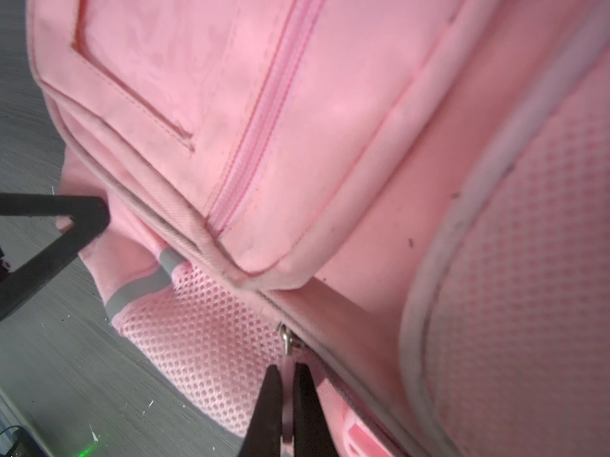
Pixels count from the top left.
> how far away is the spot at (x=164, y=396) from the camera in this shot
a. 20.3 centimeters b. 32.4 centimeters
a.
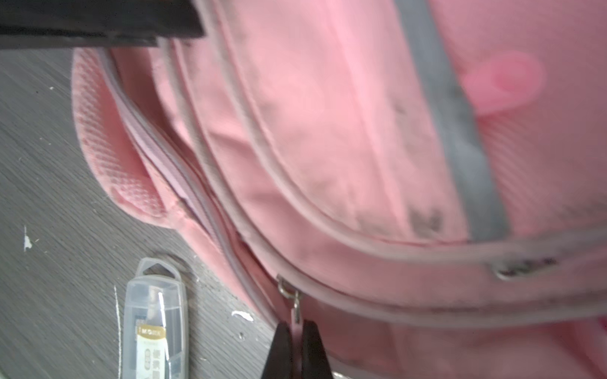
> how far away is the spot at (x=258, y=39) from the camera in this shot
a. 13.1 centimeters b. 7.9 centimeters c. 2.9 centimeters d. 4.8 centimeters
b.
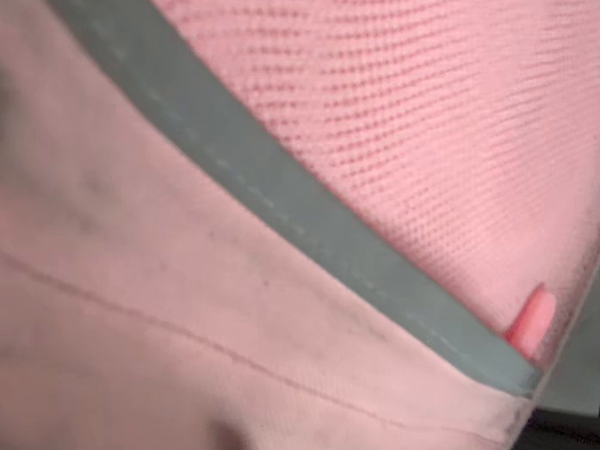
> how far away is the spot at (x=428, y=63) from the camera in this shot
a. 10.1 centimeters b. 5.1 centimeters
a.
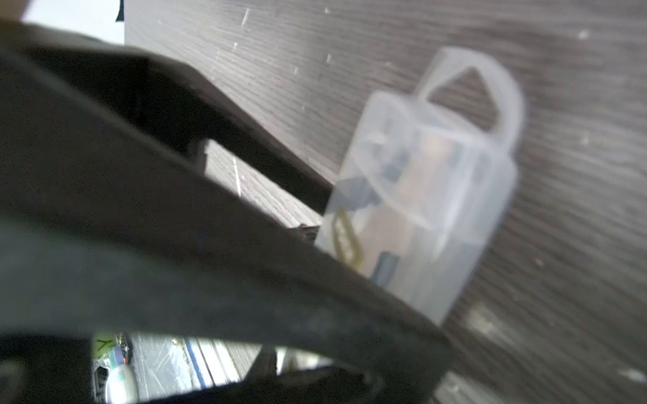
> how far away is the spot at (x=264, y=355) from the camera in this shot
a. 41.3 centimeters b. 8.7 centimeters c. 18.9 centimeters
b.
